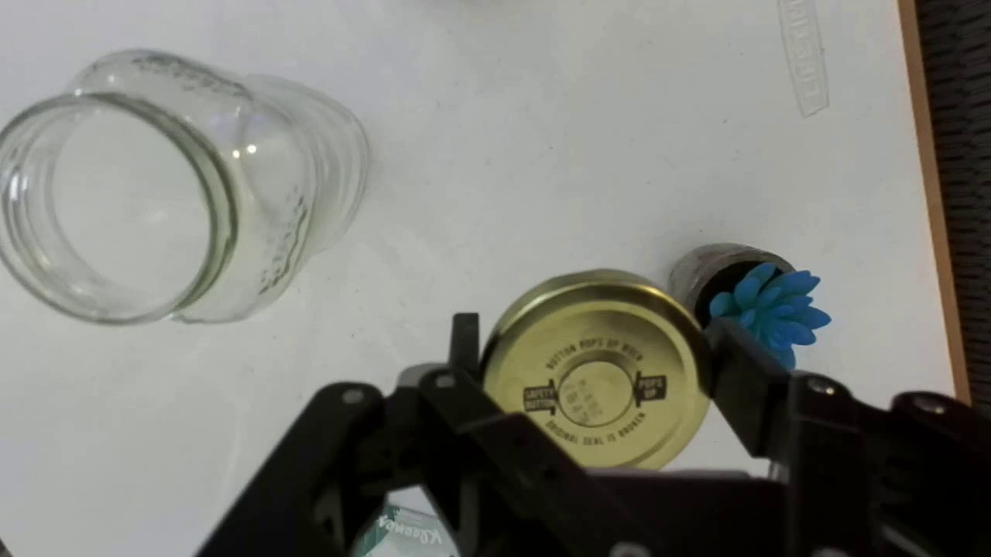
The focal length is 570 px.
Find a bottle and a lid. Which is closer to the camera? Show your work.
Bottle: at (279, 193), depth ≈ 18.1 cm
Lid: at (597, 395), depth ≈ 15.2 cm
Depths: 15.2 < 18.1
Closer: lid
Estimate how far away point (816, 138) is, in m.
0.32
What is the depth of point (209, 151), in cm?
15.1
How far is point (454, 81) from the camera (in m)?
0.30
